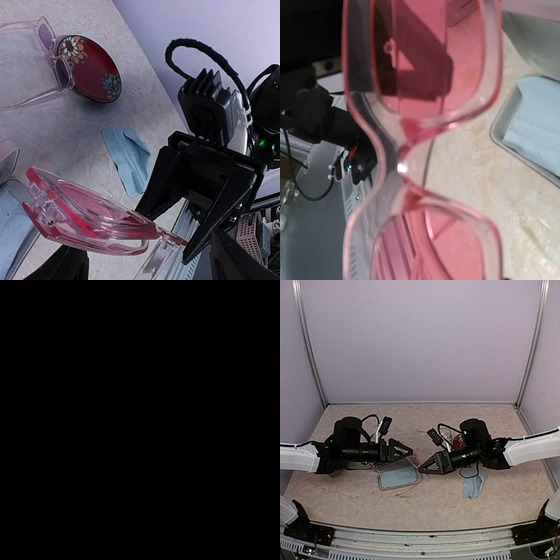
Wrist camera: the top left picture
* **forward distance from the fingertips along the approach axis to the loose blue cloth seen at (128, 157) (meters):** 0.264
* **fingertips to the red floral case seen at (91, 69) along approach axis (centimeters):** 34.5
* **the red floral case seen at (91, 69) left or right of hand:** left
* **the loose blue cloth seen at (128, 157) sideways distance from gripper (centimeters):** left: 3.2
